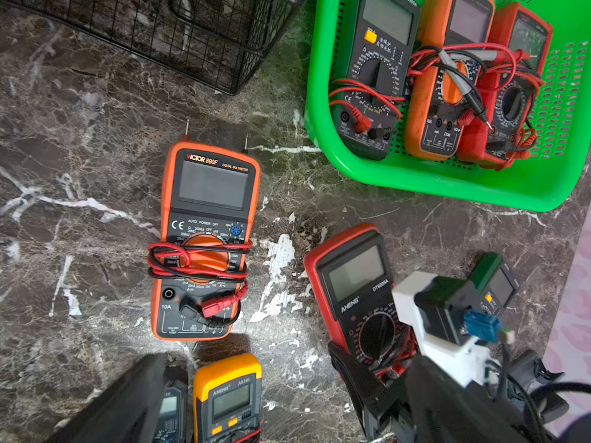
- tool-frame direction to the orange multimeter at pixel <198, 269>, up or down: down
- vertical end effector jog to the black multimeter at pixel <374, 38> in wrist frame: 0.127 meters up
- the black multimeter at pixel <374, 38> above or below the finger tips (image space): above
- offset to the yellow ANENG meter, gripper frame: 0.060 meters left; 0.170 meters down; 0.097 meters forward
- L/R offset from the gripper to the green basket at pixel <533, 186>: 0.314 meters right
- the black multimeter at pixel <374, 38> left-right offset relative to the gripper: 0.090 meters right
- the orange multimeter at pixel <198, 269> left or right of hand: left
